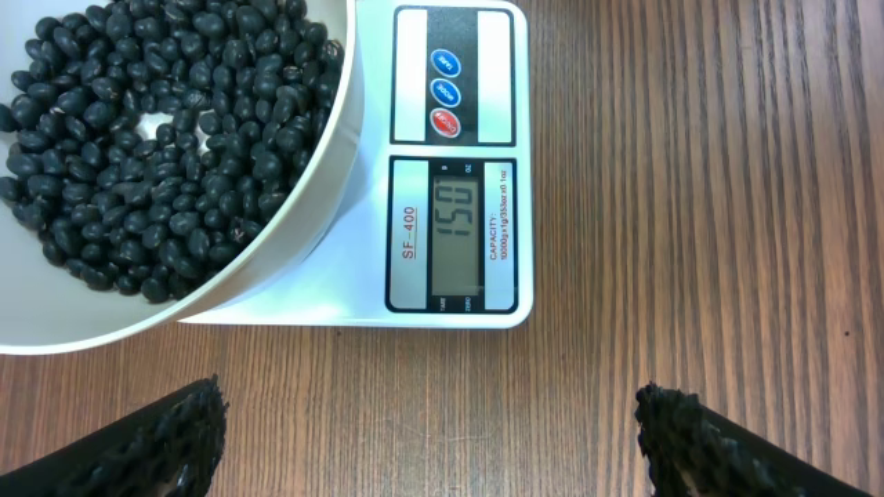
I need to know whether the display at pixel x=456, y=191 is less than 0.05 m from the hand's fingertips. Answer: no
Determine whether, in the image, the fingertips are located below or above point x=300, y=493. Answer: above
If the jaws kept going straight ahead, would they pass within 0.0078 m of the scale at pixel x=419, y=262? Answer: no
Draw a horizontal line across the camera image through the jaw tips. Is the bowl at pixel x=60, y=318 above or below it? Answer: above
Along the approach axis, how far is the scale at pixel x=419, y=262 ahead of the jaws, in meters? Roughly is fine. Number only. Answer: 0.10
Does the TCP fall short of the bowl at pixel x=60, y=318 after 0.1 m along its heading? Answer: no
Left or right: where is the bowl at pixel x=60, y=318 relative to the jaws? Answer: left
